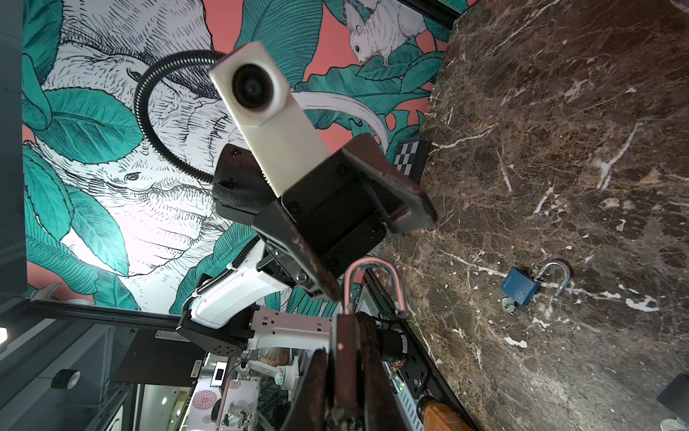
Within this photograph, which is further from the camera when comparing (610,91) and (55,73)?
(55,73)

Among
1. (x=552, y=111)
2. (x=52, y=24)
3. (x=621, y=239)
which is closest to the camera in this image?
(x=621, y=239)

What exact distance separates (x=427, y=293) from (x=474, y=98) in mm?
401

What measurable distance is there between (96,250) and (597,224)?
1.027m

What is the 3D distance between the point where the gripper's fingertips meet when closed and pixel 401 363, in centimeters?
50.9

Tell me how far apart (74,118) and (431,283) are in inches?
35.01

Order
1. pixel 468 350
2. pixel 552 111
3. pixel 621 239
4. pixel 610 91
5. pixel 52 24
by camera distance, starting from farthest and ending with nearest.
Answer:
pixel 52 24 > pixel 468 350 > pixel 552 111 > pixel 610 91 > pixel 621 239

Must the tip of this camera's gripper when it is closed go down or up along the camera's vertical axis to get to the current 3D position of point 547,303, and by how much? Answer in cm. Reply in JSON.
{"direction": "down", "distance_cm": 4.4}

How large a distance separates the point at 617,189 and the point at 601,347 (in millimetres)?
159

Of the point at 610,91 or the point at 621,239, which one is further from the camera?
the point at 610,91

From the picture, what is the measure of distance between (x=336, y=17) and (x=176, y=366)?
43.15 inches

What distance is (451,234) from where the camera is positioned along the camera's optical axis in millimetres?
492

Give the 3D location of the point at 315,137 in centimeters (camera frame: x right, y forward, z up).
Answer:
(-1.7, 15.9, 5.3)

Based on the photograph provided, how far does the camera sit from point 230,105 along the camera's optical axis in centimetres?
13.6

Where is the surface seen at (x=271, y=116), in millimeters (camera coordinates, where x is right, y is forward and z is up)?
(-43, 148, 61)

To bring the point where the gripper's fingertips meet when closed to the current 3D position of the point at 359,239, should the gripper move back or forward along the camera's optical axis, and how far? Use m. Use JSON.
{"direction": "forward", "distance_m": 0.079}

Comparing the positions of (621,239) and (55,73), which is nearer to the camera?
(621,239)

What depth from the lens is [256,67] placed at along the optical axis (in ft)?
0.439

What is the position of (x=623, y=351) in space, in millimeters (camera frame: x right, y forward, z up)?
(275, 235, -116)

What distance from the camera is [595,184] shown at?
28.4cm

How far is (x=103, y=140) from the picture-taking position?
0.586 m

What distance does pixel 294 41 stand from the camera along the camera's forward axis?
628mm

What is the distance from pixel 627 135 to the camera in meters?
0.266

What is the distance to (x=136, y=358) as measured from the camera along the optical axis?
2.502ft

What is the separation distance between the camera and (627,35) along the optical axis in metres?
0.286

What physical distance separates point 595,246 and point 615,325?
0.256 ft

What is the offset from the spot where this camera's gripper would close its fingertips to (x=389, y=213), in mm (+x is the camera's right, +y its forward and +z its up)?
(33, 64, 57)
